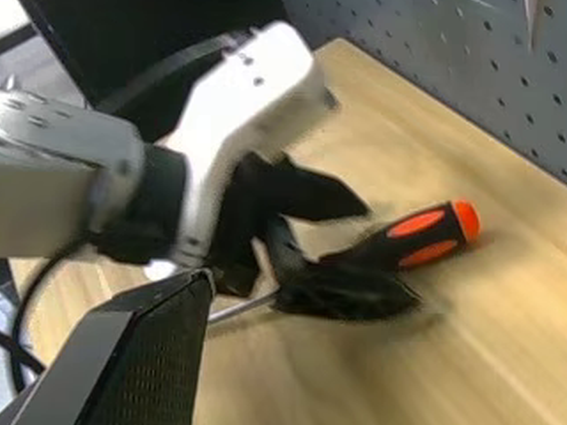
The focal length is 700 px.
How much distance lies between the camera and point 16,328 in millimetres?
382

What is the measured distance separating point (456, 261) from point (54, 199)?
0.200 metres

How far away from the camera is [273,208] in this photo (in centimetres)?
33.1

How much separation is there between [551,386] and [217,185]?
170 mm

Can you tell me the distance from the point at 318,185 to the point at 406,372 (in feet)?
0.327

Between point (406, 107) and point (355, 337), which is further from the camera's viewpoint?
point (406, 107)

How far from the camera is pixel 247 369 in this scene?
0.367 m

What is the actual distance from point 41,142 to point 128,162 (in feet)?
0.114

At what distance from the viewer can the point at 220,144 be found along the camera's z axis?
11.57 inches

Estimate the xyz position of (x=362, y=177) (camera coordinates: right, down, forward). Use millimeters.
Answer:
(50, -22, 441)

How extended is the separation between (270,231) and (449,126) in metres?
0.172

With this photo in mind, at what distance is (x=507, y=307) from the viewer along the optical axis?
0.332 m

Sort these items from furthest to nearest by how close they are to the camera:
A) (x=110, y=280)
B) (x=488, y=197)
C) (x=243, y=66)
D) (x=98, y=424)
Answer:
(x=110, y=280) > (x=488, y=197) > (x=243, y=66) > (x=98, y=424)

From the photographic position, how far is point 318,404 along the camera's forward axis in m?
0.337

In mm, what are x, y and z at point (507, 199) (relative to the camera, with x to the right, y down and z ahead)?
(126, -7, 383)

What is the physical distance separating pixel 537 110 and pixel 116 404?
0.334 metres

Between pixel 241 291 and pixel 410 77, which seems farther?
pixel 410 77

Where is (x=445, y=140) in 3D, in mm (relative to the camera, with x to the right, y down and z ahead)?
(103, -46, 438)

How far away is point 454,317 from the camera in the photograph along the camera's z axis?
0.340 metres

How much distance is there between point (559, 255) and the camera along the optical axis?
1.120ft

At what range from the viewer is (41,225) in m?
0.287

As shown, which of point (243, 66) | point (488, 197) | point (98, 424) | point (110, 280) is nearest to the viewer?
point (98, 424)

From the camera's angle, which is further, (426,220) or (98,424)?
(426,220)
